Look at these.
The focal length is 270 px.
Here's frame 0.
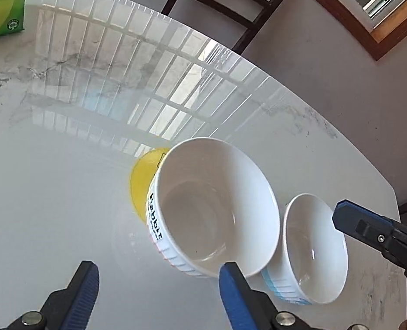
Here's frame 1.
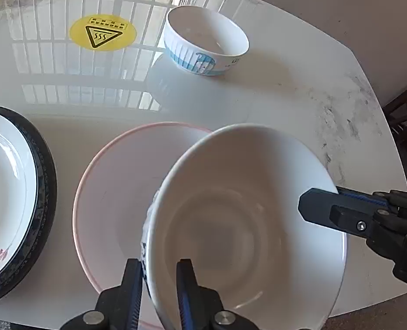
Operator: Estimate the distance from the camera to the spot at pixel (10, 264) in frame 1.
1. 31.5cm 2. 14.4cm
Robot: 2
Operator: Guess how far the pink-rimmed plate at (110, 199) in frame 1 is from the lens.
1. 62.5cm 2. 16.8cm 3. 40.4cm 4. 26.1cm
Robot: 2
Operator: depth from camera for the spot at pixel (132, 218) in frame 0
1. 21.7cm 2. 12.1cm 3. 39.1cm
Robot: 1
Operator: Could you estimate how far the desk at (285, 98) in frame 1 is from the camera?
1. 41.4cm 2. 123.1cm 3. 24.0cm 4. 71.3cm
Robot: 1
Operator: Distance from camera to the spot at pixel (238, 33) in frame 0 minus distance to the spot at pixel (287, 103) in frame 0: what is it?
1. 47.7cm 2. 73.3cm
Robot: 1
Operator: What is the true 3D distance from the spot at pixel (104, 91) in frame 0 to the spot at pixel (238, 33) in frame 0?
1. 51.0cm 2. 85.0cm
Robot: 2
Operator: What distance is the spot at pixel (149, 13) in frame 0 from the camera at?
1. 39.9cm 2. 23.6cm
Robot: 1
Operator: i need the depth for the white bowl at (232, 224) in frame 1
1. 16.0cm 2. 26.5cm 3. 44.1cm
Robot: 1
